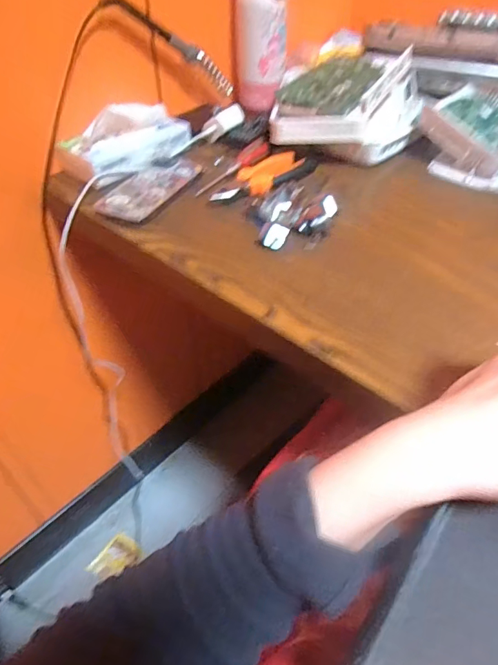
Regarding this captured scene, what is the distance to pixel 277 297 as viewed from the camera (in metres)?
0.435

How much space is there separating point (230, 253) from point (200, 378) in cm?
65.9

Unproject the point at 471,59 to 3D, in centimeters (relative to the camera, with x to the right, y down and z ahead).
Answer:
(30.1, -36.9, 64.4)

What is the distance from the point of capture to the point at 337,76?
602mm

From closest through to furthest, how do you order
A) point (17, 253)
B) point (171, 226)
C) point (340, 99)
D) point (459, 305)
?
point (459, 305), point (171, 226), point (340, 99), point (17, 253)

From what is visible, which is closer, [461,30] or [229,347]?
[461,30]

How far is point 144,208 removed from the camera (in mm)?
523

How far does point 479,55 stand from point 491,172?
0.208m

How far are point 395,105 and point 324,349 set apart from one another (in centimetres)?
41.6

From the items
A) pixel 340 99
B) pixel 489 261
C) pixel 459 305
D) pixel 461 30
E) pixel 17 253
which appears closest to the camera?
pixel 459 305

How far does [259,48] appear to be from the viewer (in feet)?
2.152

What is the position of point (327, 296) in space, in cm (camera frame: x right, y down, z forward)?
(7.3, -3.4, 44.0)

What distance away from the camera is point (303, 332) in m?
0.402

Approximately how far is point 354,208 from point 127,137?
286 millimetres

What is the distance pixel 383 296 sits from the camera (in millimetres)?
438

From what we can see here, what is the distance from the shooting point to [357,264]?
0.470 m

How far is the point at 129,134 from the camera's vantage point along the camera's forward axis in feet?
1.896

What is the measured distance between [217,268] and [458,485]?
0.313 m

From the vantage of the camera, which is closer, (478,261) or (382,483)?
(382,483)

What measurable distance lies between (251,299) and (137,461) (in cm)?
73.0

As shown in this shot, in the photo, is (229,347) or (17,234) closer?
(17,234)

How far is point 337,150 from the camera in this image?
23.35 inches

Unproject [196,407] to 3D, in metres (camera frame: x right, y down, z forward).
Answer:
(-0.126, 0.179, 1.135)
